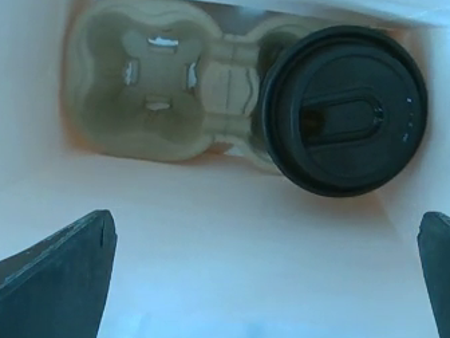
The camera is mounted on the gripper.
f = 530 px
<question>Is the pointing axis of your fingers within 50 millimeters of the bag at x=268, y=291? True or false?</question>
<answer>false</answer>
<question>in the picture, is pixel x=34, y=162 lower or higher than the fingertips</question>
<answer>higher</answer>
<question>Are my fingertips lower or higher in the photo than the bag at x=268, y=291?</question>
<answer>higher</answer>
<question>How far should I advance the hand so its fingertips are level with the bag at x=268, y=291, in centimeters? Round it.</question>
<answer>1 centimeter</answer>
